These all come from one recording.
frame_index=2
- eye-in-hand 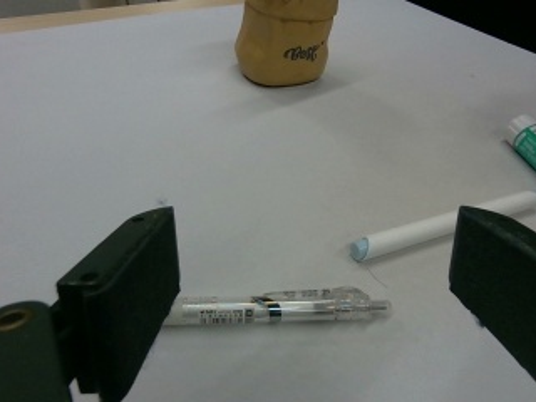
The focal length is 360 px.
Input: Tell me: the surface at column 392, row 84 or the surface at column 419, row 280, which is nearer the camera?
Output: surface at column 419, row 280
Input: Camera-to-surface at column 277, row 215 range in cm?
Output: 22
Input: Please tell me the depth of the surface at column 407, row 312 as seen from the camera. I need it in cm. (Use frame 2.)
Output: 18
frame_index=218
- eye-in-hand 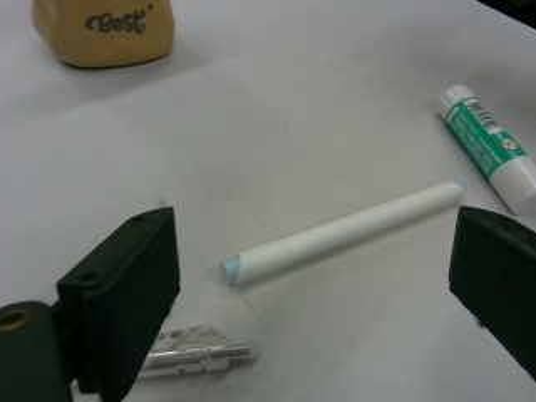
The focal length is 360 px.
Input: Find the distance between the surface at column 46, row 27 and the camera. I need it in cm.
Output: 22
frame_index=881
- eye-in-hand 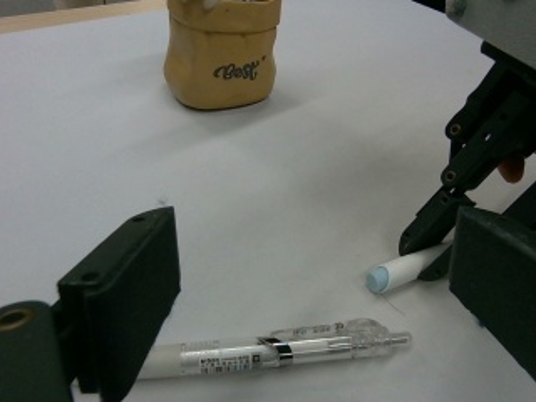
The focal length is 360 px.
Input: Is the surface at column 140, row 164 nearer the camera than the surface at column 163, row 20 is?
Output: Yes.
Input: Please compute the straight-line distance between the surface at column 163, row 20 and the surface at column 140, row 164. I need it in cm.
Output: 24
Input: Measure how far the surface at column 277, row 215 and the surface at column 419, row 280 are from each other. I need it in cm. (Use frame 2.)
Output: 9
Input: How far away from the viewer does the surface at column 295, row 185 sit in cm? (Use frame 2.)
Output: 24
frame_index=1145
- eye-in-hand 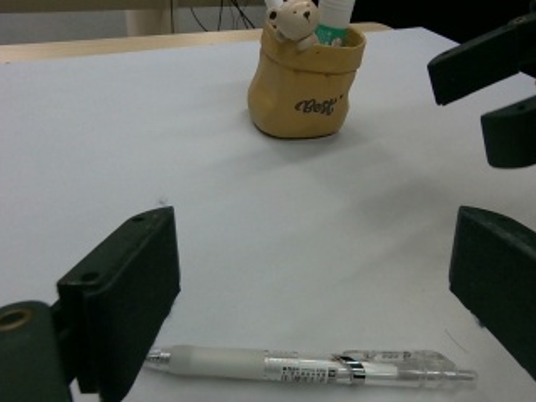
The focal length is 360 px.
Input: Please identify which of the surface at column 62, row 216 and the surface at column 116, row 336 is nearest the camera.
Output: surface at column 116, row 336
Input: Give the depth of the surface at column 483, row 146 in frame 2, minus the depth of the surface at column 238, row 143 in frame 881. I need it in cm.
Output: 4
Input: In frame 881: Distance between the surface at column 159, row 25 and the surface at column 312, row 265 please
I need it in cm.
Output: 32
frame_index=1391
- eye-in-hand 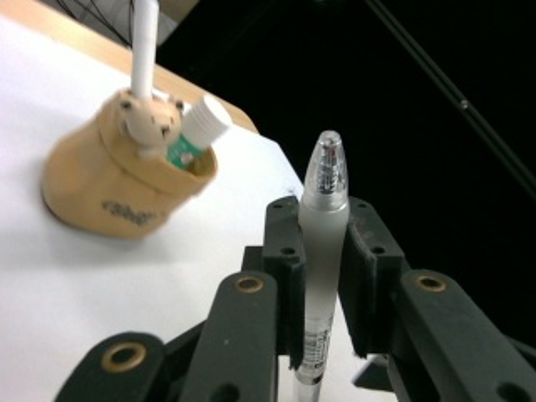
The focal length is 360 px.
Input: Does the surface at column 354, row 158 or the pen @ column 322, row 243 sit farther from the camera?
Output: surface at column 354, row 158
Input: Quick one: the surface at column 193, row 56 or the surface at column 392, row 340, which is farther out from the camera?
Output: surface at column 193, row 56
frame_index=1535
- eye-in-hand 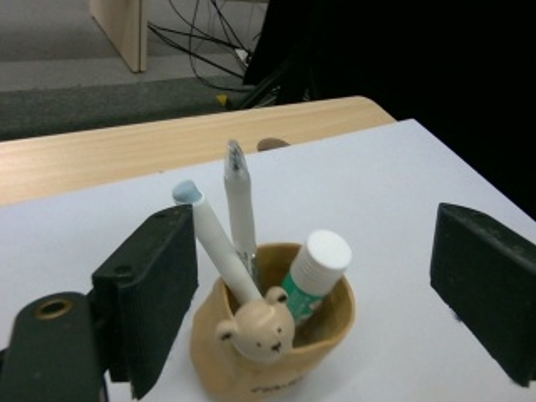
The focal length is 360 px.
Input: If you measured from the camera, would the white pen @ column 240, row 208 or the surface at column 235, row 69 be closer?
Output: white pen @ column 240, row 208
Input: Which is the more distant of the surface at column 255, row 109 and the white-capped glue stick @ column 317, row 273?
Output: surface at column 255, row 109
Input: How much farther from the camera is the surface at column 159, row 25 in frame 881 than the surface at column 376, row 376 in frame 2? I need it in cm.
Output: 23
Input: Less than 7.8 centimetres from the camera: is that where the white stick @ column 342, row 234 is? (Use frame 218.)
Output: No.
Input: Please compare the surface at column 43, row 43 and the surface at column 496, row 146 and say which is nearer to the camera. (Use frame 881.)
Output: surface at column 496, row 146
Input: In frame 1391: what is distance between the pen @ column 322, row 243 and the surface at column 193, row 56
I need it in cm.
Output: 159
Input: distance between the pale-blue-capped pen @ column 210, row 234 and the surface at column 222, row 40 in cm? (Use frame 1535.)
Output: 210
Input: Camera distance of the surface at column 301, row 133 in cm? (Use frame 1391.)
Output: 136
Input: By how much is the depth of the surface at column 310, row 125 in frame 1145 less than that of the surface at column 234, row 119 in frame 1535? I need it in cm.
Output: 18
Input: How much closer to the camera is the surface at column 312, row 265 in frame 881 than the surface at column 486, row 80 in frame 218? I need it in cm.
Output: 12
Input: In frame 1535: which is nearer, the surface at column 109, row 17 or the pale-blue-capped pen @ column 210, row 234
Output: pale-blue-capped pen @ column 210, row 234
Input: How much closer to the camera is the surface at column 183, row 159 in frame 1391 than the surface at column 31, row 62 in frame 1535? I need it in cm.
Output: 129
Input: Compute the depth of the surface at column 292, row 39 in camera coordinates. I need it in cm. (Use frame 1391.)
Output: 138
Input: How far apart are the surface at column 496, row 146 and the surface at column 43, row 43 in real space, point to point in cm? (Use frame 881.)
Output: 37
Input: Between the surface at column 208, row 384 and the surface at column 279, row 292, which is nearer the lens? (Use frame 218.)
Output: surface at column 208, row 384
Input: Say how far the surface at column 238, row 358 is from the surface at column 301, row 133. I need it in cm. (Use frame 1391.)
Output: 135
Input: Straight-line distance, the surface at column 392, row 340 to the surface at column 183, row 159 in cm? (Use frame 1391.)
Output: 20
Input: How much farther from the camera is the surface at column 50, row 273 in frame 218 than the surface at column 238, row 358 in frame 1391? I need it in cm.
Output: 10
